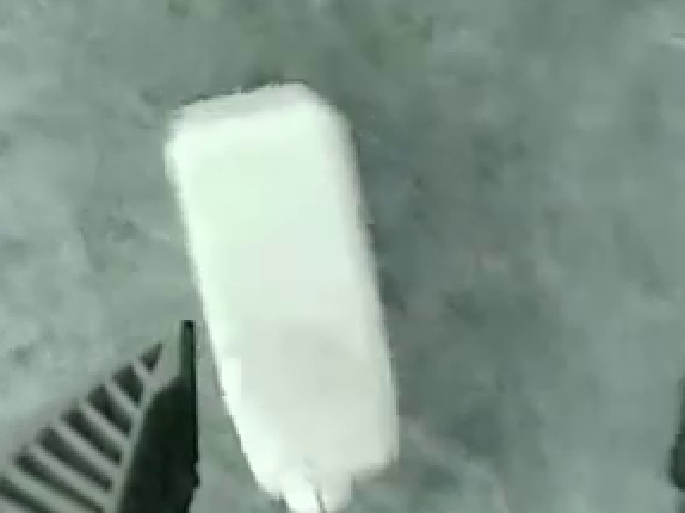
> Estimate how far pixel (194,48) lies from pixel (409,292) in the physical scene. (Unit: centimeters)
4.8 cm
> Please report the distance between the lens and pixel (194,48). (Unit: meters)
0.150 m
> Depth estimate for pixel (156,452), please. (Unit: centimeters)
10.4 cm
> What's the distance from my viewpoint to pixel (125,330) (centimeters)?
15.9 cm
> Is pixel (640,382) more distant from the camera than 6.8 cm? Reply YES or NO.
YES
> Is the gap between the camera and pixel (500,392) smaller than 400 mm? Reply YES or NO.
YES
